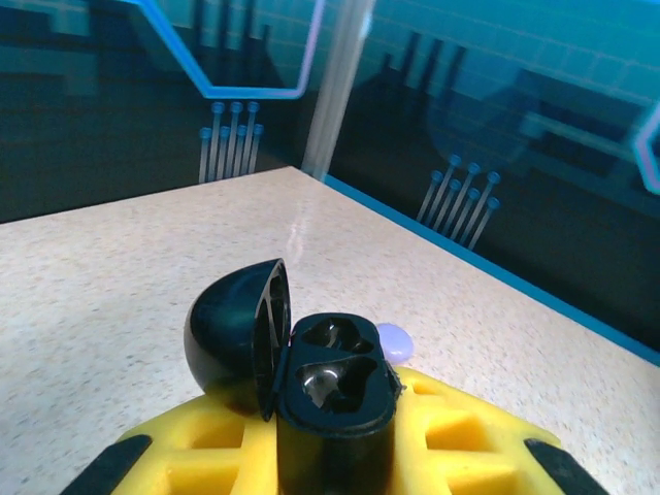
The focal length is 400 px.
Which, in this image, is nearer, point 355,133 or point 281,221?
point 281,221

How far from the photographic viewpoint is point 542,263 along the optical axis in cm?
65.8

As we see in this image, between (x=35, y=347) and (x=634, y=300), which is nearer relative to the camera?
(x=35, y=347)

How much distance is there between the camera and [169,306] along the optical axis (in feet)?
1.34

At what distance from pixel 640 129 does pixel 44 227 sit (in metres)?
0.77

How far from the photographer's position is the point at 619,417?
0.44 m

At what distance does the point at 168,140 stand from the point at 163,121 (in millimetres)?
30

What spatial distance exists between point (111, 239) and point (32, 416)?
0.24m

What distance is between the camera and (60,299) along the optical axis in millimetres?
381

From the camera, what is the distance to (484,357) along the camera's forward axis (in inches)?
18.47

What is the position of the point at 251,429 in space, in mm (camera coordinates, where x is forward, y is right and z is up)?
(63, -12, -29)

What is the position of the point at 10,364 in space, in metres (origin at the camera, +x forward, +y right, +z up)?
(0.314, -0.252, -0.093)

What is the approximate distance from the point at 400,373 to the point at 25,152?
20.43 inches

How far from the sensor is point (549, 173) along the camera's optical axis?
24.36 inches

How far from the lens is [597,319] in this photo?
2.073 feet

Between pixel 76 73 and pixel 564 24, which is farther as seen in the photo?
pixel 564 24

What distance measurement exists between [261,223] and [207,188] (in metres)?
0.13

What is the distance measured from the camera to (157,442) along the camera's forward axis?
0.06m

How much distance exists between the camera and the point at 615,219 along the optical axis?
58.2 cm

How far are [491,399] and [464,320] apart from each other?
0.13m

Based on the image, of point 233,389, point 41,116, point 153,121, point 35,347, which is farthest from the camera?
point 153,121

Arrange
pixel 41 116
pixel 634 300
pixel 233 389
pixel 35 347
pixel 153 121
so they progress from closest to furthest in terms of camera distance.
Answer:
1. pixel 233 389
2. pixel 35 347
3. pixel 41 116
4. pixel 153 121
5. pixel 634 300

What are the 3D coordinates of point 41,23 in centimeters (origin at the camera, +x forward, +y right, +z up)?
(39.8, -28.8, 22.4)
